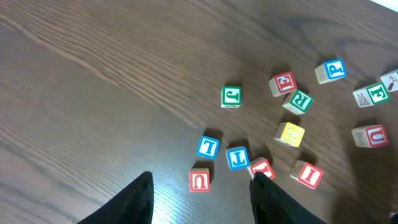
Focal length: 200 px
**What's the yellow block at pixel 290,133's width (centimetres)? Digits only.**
3.9

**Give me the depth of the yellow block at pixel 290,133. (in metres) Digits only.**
0.311

